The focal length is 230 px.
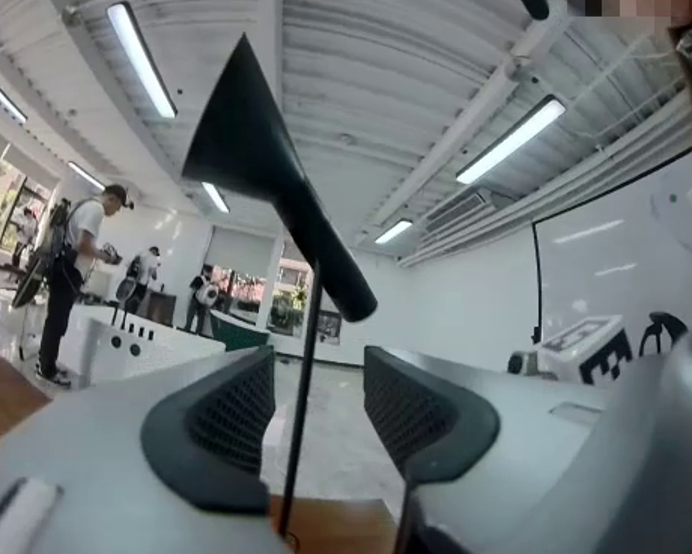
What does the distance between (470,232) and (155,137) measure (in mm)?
4887

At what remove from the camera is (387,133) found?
204.4cm

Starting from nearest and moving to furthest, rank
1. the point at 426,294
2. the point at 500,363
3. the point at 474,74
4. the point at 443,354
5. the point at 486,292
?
1. the point at 474,74
2. the point at 500,363
3. the point at 486,292
4. the point at 443,354
5. the point at 426,294

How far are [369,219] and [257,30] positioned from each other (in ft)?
11.20

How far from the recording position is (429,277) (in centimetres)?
484.6

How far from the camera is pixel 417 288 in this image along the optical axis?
5155 millimetres

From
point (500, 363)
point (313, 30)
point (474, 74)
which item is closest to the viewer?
point (313, 30)

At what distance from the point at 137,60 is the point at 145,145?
1.74 metres

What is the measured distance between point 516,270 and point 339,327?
10.480 feet

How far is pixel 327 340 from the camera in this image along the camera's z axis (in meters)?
4.46

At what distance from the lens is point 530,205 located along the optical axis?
7.357 feet

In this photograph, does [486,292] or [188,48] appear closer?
[188,48]

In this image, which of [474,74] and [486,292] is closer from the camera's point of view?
[474,74]

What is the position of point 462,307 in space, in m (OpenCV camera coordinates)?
(1.980, 0.559, 3.760)

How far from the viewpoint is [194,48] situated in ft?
3.45

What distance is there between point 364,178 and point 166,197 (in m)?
4.48

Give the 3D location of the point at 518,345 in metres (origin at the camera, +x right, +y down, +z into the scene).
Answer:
(2.196, 0.928, 2.604)

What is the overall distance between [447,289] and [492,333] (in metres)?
1.31

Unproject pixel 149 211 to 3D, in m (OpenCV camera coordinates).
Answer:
(-4.671, -1.425, 4.111)

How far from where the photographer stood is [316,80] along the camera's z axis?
1.48 m

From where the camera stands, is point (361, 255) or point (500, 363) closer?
point (500, 363)

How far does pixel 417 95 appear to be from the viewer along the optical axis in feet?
5.06

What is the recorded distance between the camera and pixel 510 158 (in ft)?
6.80
